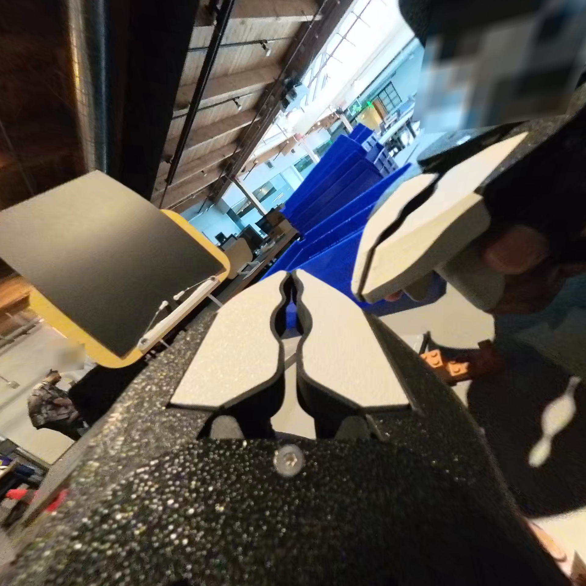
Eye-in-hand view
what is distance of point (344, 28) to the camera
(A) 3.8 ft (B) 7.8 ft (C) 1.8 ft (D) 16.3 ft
(D) 16.3 ft
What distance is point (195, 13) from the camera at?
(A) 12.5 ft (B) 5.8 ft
(B) 5.8 ft
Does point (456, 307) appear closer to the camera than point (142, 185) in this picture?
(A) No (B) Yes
(B) Yes
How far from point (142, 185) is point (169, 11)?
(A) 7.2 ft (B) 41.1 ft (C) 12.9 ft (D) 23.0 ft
(A) 7.2 ft
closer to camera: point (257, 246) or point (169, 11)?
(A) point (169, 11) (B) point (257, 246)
(A) point (169, 11)
